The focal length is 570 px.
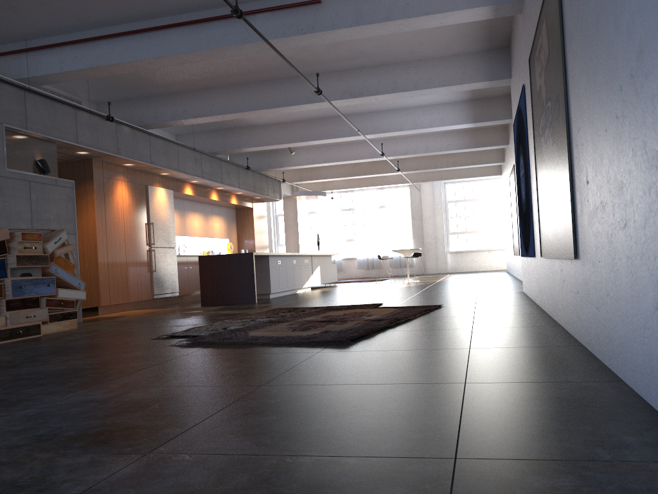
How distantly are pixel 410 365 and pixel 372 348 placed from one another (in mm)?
763

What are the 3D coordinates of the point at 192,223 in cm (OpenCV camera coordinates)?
(-402, -90, 1424)

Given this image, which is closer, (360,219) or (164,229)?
(164,229)

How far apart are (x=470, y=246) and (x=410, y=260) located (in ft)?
8.37

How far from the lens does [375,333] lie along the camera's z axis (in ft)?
16.8

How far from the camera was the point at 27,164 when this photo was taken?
790cm

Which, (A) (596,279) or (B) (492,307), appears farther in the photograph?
(B) (492,307)

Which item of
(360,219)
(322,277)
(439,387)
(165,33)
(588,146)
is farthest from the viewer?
(360,219)

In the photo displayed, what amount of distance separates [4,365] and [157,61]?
4.62 meters

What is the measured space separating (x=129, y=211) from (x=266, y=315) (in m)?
4.77

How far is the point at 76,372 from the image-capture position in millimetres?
3952

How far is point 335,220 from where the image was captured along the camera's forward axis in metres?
24.6

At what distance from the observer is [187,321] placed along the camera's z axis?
24.9ft

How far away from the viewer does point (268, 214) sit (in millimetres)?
25051

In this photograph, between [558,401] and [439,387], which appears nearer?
[558,401]

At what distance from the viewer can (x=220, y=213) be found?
15.8 metres

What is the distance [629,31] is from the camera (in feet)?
7.50

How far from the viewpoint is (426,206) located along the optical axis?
23628 mm

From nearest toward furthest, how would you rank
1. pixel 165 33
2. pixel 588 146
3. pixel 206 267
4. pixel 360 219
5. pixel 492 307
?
pixel 588 146, pixel 492 307, pixel 165 33, pixel 206 267, pixel 360 219

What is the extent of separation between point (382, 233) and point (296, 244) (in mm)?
4129

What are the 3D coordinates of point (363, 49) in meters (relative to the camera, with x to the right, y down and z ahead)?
(0.16, -3.28, 8.92)

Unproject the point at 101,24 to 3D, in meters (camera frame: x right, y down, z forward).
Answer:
(-3.32, -3.08, 7.48)

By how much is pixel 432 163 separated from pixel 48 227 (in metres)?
12.4
